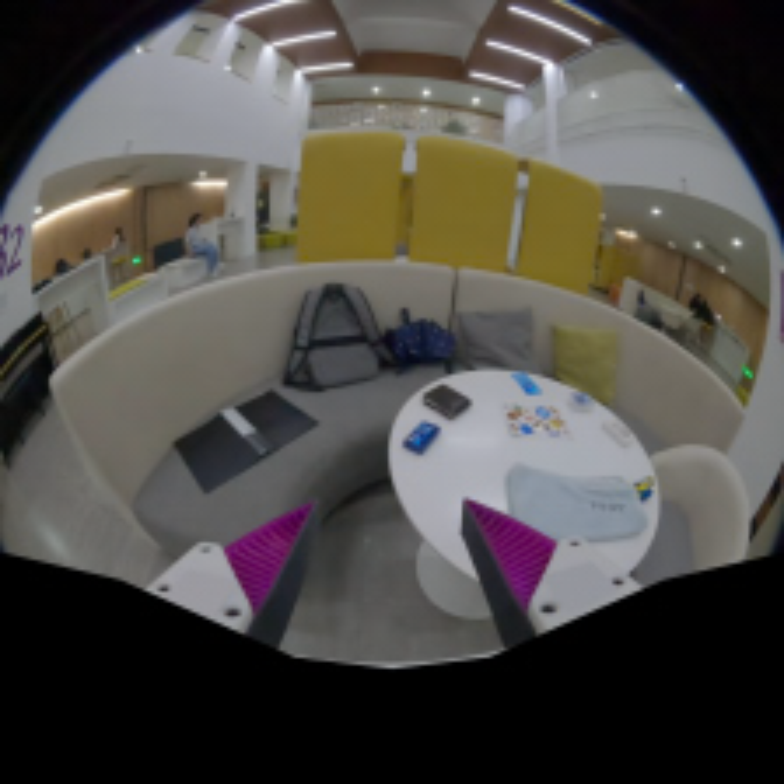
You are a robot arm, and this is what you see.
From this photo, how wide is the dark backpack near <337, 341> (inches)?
15.5 in
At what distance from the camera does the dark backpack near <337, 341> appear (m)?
1.342 m
